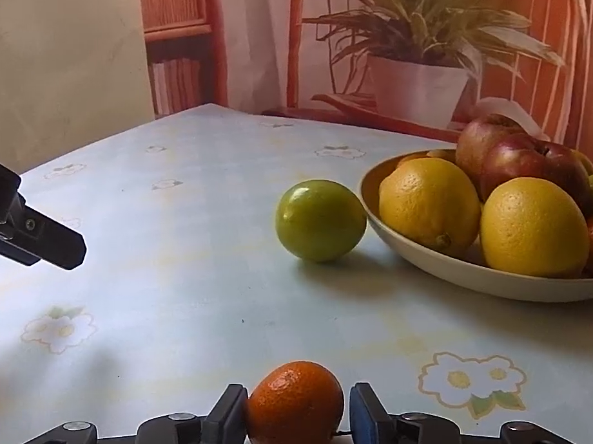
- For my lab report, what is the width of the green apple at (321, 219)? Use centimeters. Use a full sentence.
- The green apple at (321, 219) is approximately 4.9 cm in width.
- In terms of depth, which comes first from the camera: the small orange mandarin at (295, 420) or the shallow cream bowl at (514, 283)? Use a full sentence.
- Looking at the small orange mandarin at (295, 420) and the shallow cream bowl at (514, 283), the camera sits closer to the small orange mandarin.
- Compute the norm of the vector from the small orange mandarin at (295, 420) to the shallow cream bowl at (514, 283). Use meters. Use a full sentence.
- Measured in 3D, the distance from the small orange mandarin at (295, 420) to the shallow cream bowl at (514, 283) is 0.132 m.
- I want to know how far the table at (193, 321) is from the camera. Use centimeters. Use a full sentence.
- Seen from the camera, the table at (193, 321) lies at a depth of 23.3 cm.
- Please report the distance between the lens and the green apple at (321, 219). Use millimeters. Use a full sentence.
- The green apple at (321, 219) has a depth from the camera of 249 mm.
